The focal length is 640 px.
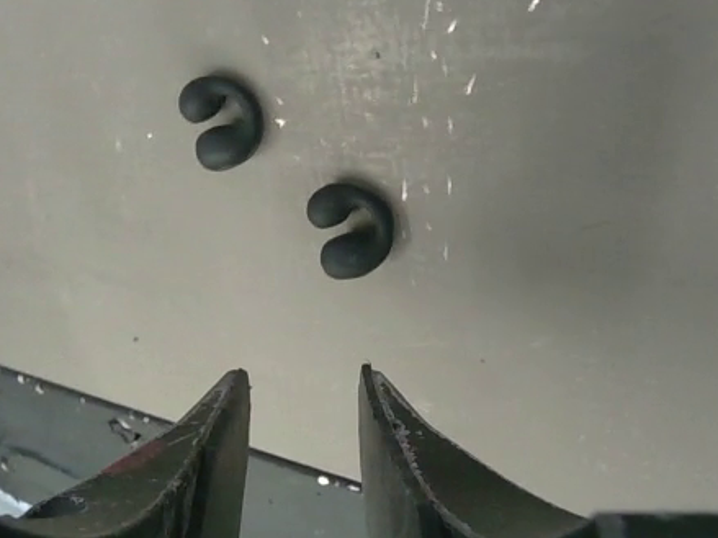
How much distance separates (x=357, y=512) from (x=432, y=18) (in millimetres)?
176

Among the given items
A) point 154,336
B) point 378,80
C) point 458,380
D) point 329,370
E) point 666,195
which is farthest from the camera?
point 154,336

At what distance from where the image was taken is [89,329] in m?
0.28

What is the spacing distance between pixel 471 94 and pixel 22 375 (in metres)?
0.30

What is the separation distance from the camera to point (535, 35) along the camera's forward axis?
0.458 ft

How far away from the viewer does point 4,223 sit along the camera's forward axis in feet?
0.93

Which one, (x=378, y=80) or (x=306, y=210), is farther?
(x=306, y=210)

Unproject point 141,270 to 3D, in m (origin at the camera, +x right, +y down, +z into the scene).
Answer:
(-0.085, 0.001, 0.245)

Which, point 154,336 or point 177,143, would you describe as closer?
point 177,143

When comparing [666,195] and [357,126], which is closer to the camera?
[666,195]

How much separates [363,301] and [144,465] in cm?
11.5

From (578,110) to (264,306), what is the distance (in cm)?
12.0

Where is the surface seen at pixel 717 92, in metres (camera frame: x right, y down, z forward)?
(0.069, -0.034, 0.128)

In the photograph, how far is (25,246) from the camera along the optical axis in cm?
28.1

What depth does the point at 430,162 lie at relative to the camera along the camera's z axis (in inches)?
6.48

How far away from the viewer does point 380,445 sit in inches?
3.93

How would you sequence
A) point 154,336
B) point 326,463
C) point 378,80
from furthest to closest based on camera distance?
1. point 154,336
2. point 326,463
3. point 378,80

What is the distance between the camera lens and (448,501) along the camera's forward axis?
0.250 feet

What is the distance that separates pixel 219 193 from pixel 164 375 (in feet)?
0.34

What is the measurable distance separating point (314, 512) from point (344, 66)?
175 millimetres

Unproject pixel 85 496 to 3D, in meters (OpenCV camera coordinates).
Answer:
(-0.033, 0.028, 0.074)

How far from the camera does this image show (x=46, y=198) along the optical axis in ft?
0.84

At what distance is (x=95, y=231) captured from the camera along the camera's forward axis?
249 mm
